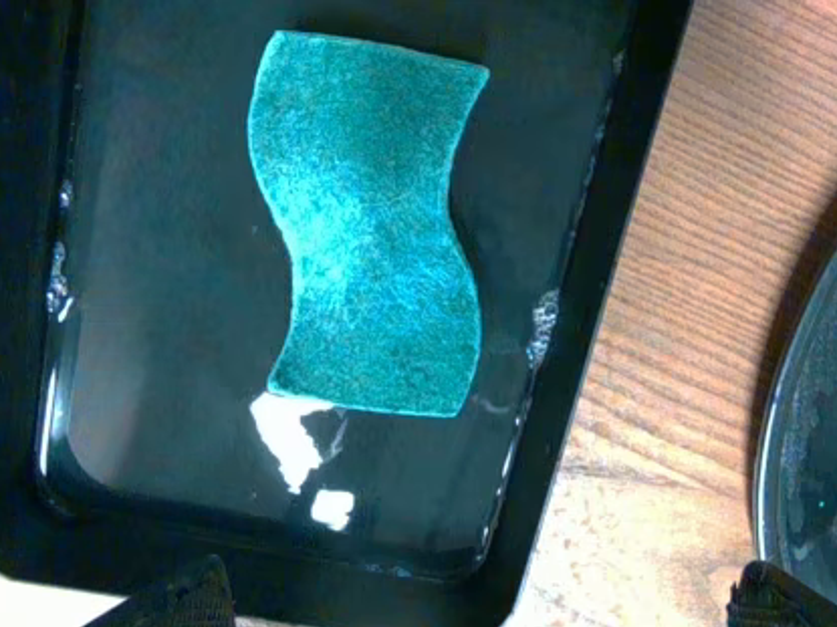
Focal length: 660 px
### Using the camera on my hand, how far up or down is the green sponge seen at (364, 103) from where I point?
2.1 in up

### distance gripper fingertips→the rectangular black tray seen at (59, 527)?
8.3 in

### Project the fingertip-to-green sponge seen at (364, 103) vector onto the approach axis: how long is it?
6.1 in

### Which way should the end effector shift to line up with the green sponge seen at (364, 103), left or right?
left

